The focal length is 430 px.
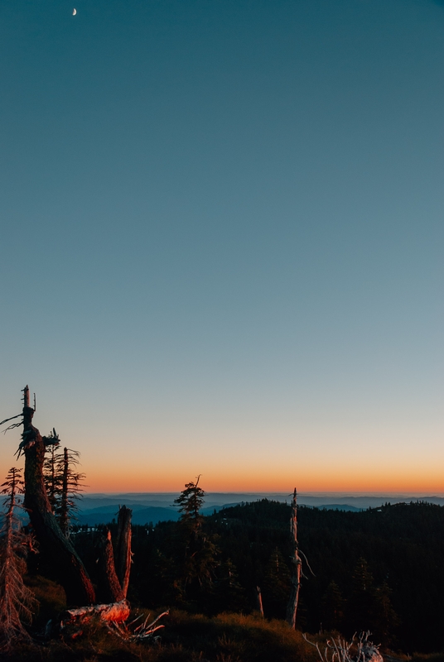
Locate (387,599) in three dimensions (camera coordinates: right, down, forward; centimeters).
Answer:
(1504, 2447, 3928)

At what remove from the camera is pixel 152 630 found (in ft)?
47.4

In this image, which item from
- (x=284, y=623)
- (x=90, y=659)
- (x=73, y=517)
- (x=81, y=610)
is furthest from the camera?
(x=73, y=517)

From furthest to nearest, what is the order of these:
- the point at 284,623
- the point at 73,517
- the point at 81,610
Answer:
1. the point at 73,517
2. the point at 284,623
3. the point at 81,610

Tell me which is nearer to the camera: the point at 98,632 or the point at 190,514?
the point at 98,632

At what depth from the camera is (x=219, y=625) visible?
15.8 metres

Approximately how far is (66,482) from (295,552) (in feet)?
62.8

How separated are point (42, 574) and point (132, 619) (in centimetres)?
2314

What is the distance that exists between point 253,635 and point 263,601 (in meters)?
33.8

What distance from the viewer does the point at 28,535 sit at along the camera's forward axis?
1425 centimetres

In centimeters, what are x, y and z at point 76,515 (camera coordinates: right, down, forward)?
(-1230, 1559, 3650)

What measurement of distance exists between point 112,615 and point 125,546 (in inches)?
94.5

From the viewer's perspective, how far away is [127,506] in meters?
16.5

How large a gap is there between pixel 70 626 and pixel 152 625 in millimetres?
3986

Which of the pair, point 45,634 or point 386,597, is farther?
point 386,597

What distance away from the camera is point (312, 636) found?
1836 cm

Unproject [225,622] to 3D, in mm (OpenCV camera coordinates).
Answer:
(141, 11027, 16297)

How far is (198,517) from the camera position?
115ft

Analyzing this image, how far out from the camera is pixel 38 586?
94.5ft

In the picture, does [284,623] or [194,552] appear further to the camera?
[194,552]

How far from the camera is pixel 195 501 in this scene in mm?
35156

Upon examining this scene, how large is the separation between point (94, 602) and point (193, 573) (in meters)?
21.5

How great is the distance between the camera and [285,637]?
15.1 m
